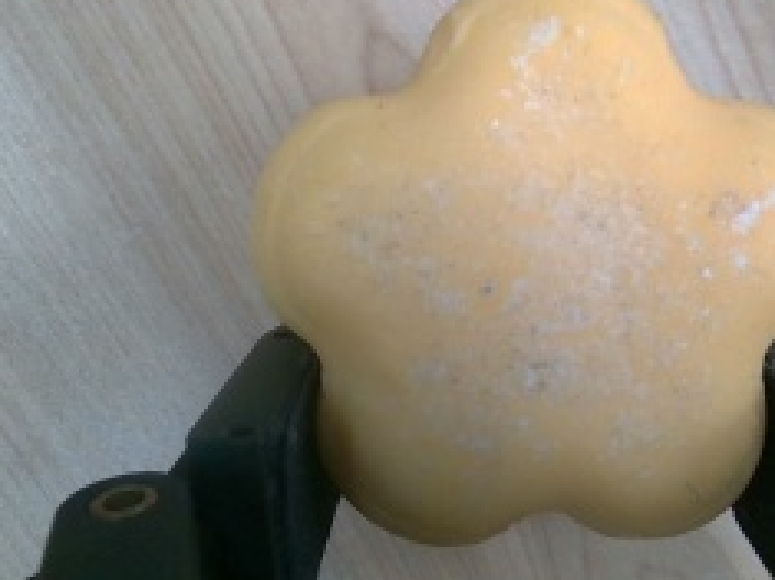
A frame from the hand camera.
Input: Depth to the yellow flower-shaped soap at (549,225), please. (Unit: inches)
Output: 2.8
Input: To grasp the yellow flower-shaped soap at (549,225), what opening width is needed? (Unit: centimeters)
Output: 6.1
